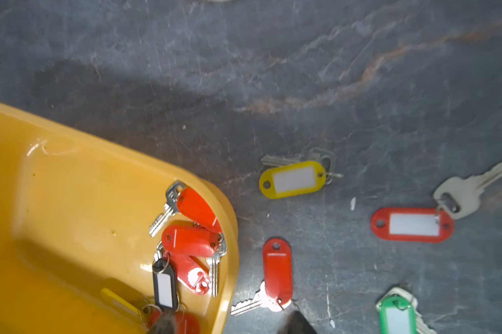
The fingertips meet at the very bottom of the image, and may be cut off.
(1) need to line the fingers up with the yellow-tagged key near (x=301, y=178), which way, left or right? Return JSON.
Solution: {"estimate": "right"}
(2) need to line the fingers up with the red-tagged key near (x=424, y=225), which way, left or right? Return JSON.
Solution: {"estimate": "right"}
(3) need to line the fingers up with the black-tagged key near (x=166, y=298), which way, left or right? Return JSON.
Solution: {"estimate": "left"}
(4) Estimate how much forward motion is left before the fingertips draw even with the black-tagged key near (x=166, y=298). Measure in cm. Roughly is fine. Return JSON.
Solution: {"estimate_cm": 7}
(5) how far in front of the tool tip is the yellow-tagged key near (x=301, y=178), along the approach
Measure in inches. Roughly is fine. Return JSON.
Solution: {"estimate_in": 4}
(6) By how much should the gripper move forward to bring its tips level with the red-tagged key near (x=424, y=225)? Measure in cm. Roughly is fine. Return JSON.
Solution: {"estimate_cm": 7}
